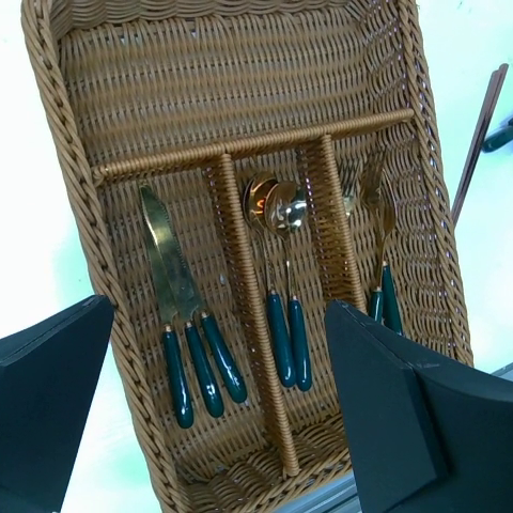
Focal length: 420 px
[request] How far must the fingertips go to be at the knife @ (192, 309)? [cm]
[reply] roughly 18.6 cm
